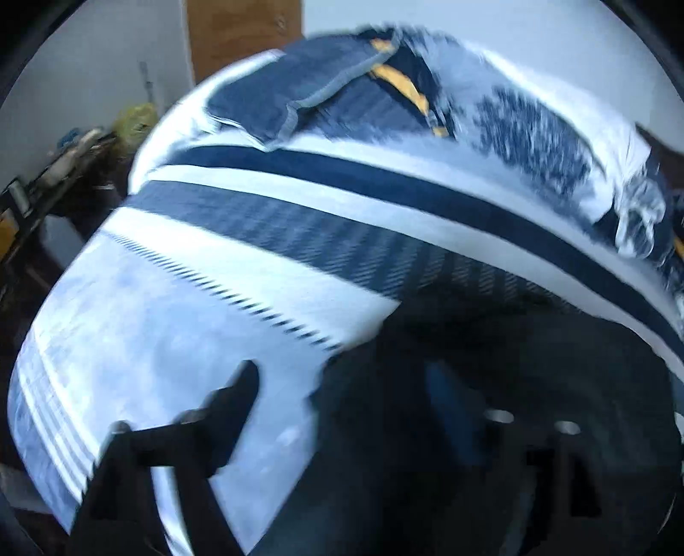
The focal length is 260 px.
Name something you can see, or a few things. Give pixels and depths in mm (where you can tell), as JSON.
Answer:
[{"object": "cluttered shelf", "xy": [64, 163]}, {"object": "white bedspread", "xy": [150, 308], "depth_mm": 235}]

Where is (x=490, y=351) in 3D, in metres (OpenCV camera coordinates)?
(0.126, 0.049, 0.194)

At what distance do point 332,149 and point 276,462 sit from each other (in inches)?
18.40

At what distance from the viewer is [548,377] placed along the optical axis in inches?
6.29

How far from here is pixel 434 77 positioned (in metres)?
0.434

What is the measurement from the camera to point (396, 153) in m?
0.418

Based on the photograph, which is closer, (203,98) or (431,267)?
(431,267)

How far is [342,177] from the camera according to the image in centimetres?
36.7

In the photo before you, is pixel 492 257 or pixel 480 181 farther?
pixel 480 181

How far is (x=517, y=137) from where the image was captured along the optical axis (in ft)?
1.336

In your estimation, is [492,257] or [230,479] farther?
[492,257]

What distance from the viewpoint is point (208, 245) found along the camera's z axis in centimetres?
28.8

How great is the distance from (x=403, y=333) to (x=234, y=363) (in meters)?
0.147

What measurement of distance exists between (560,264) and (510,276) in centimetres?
12.1

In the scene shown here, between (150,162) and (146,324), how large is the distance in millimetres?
549

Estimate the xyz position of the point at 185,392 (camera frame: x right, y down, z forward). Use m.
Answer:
(-0.138, 0.087, 0.189)

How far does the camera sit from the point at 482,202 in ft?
1.136

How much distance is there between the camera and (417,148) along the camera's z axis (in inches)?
17.20
